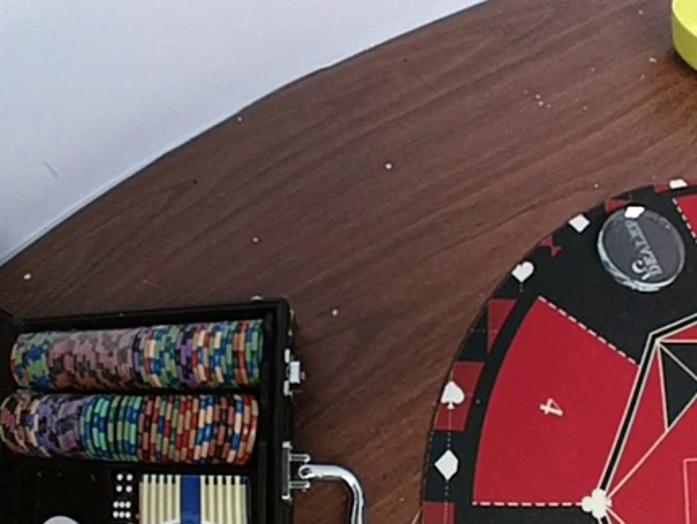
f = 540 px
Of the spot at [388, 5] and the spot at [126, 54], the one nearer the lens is the spot at [126, 54].
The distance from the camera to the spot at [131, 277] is 15 inches.
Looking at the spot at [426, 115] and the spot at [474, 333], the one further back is the spot at [426, 115].
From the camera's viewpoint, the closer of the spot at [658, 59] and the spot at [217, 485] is the spot at [217, 485].
